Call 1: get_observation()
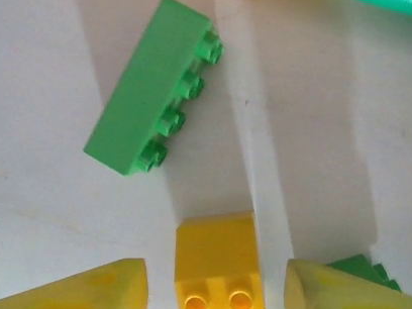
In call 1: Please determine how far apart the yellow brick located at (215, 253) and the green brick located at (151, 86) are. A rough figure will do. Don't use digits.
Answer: sixty-seven millimetres
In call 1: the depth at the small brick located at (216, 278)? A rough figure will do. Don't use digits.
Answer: one hundred forty-three millimetres
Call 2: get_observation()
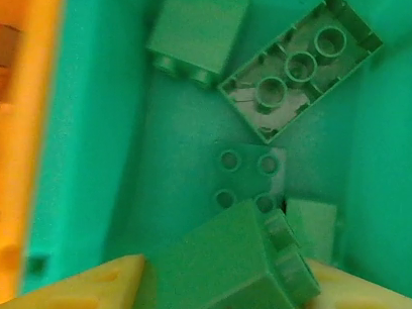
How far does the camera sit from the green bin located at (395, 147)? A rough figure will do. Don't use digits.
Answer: one hundred thirty-eight millimetres
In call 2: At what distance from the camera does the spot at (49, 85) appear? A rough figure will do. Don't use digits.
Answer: one hundred fourteen millimetres
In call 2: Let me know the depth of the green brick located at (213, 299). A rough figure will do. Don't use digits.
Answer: sixty-six millimetres
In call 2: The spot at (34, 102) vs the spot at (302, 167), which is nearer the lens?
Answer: the spot at (34, 102)
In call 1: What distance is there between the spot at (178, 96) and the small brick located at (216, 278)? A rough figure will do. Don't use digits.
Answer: sixty-seven millimetres
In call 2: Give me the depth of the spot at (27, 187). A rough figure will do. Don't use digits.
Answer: one hundred seventeen millimetres
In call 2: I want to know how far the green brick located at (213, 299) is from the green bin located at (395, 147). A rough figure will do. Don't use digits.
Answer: one hundred one millimetres
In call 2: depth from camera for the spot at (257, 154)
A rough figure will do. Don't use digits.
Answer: one hundred sixty-six millimetres
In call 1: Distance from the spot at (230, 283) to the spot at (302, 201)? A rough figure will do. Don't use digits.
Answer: forty-eight millimetres
